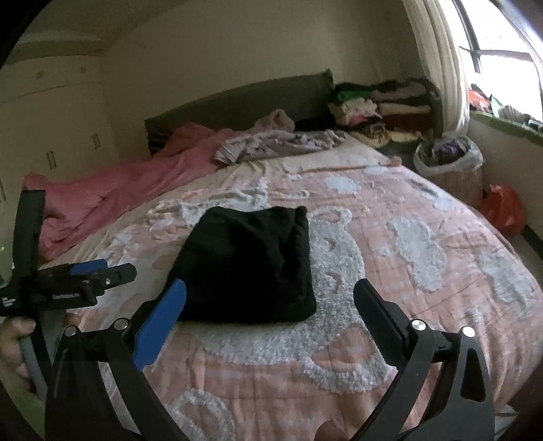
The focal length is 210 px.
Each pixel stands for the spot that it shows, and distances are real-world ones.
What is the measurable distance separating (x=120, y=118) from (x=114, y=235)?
8.300ft

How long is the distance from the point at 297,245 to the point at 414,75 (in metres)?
2.34

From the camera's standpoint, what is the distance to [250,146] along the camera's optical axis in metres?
1.10

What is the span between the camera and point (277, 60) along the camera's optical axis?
1753mm

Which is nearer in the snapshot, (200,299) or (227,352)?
(227,352)

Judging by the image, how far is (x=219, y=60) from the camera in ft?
5.83

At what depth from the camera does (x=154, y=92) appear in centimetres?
192.2

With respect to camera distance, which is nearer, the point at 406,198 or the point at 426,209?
the point at 426,209

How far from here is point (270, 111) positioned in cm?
180.3

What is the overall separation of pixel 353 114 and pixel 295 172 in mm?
1107

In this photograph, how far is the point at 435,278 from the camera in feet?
0.67

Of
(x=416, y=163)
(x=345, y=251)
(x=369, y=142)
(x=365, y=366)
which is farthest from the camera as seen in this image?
(x=369, y=142)

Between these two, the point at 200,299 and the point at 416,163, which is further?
the point at 416,163

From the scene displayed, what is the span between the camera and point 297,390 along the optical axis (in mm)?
148

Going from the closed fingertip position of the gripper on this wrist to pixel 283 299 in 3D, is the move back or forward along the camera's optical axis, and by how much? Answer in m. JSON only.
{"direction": "forward", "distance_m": 0.074}

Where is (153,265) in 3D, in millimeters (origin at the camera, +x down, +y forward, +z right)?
(88, 375, -238)

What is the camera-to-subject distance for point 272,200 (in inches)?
20.96

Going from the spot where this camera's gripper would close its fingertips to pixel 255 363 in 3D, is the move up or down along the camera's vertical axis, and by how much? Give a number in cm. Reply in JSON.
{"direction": "down", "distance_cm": 11.1}

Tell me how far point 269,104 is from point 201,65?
1028 mm

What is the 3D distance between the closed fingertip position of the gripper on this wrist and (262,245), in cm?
12.3

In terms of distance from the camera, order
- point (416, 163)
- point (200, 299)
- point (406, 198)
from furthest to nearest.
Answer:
point (416, 163) → point (406, 198) → point (200, 299)

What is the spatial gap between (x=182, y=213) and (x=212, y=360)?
1.547 feet

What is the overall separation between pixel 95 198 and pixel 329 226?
103.2 cm

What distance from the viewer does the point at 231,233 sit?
308 millimetres

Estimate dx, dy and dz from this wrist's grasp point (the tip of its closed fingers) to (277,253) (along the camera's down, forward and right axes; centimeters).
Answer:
(-0.1, 10.9, 0.7)

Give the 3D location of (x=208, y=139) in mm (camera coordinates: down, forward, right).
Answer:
(-637, 1471, -471)

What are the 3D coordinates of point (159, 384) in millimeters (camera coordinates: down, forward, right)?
(190, 162, -129)
